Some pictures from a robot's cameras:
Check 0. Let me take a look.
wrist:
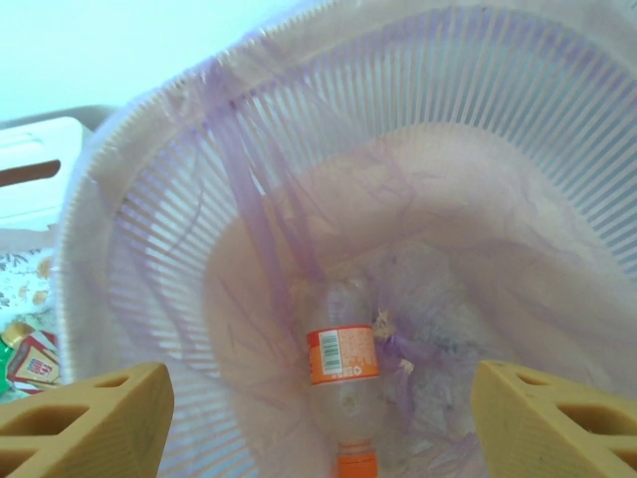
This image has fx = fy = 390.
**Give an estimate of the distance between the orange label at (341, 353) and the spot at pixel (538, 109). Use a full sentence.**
The 3D distance between the orange label at (341, 353) and the spot at pixel (538, 109) comes to 21.4 cm.

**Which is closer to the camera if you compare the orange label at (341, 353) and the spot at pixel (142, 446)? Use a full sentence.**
Looking at the orange label at (341, 353) and the spot at pixel (142, 446), what sits nearer the lens is the spot at pixel (142, 446).

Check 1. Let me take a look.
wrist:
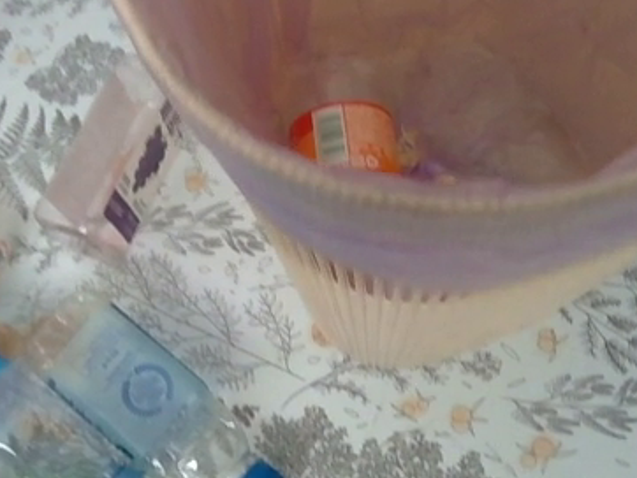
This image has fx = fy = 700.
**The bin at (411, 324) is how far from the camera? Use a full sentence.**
The bin at (411, 324) appears at a camera distance of 26.4 cm.

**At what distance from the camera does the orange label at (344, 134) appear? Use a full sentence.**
Looking through the camera, the orange label at (344, 134) is about 35.7 cm away.

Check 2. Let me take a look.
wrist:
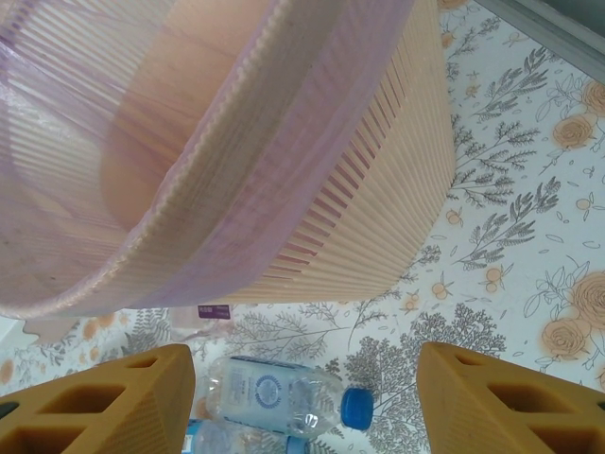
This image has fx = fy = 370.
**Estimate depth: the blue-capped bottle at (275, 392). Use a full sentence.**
The depth at the blue-capped bottle at (275, 392) is 33.1 cm.

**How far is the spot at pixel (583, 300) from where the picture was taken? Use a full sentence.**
The depth of the spot at pixel (583, 300) is 28.7 cm.

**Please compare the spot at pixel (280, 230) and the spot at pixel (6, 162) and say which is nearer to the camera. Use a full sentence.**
Depth-wise, of the spot at pixel (280, 230) and the spot at pixel (6, 162), the nearer is the spot at pixel (280, 230).

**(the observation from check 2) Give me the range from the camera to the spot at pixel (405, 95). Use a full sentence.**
The range from the camera to the spot at pixel (405, 95) is 17.3 cm.

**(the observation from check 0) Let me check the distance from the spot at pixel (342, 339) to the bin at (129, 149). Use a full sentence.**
distance from the spot at pixel (342, 339) to the bin at (129, 149) is roughly 21.5 cm

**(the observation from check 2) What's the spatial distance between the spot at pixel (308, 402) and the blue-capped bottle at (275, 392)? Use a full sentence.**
The spot at pixel (308, 402) and the blue-capped bottle at (275, 392) sit about 3.1 cm from each other.

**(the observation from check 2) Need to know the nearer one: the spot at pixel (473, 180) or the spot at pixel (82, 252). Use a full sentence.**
The spot at pixel (473, 180) and the spot at pixel (82, 252) differ in depth, and the closer of them is the spot at pixel (82, 252).

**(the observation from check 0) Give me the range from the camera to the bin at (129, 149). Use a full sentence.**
In camera coordinates, the bin at (129, 149) has a depth of 16.5 cm.

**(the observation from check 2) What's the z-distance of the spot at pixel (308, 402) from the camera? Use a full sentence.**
The camera sees the spot at pixel (308, 402) at a depth of 32.6 cm.

